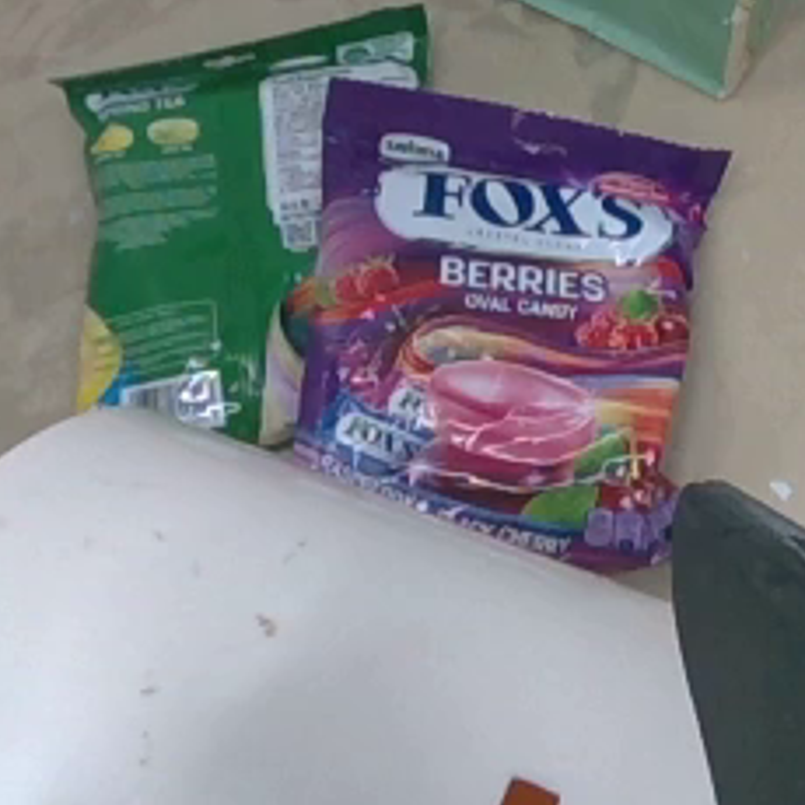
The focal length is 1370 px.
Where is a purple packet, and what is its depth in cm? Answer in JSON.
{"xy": [505, 267], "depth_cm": 44.1}
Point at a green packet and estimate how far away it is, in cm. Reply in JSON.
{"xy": [201, 138], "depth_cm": 49.0}
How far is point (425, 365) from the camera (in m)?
0.425
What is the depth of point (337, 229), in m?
0.453
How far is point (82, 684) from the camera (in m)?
0.203
